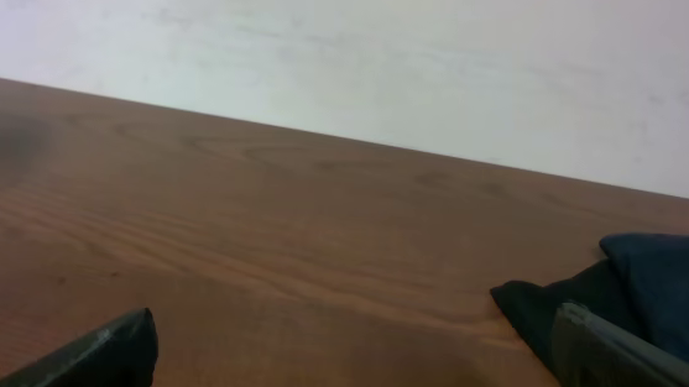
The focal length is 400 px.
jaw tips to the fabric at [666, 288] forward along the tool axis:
0.212 m
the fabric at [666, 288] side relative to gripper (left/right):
Right
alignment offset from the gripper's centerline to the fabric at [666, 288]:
0.275 m right, 0.150 m down
